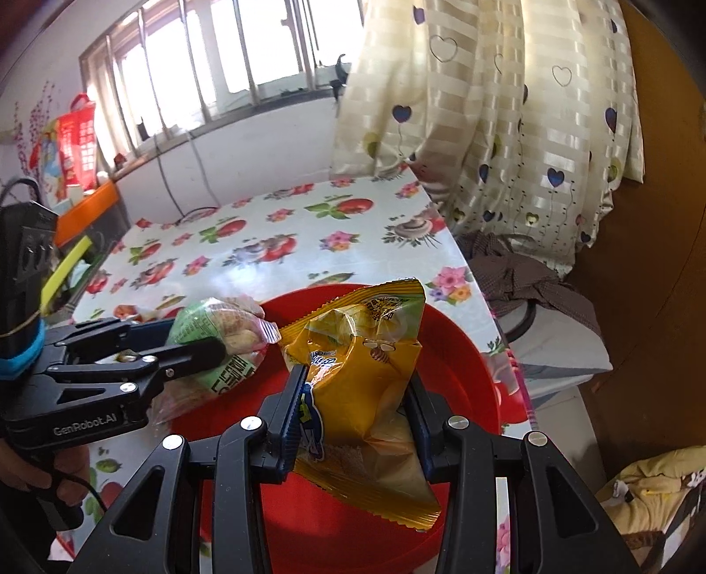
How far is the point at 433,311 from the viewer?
0.615ft

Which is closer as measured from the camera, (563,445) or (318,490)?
(318,490)

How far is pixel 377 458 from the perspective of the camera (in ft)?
0.26

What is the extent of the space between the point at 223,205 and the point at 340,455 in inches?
29.39

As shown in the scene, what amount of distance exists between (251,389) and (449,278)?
225 mm

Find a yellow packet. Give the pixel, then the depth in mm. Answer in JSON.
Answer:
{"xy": [358, 398], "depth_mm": 86}

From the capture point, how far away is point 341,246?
1.204 ft

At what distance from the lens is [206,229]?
1.686ft

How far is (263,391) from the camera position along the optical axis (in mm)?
207

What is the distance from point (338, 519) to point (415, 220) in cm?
37.3

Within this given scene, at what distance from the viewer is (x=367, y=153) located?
1.765 feet

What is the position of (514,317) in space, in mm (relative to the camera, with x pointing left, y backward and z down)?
(-351, -514, 37)

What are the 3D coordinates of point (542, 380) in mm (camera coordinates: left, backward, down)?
(-423, -476, 178)

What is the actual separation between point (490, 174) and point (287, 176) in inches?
19.57

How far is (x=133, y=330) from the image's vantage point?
0.14m

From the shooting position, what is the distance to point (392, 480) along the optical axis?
0.07m

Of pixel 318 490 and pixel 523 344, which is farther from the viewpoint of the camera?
pixel 523 344

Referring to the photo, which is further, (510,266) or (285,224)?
(510,266)
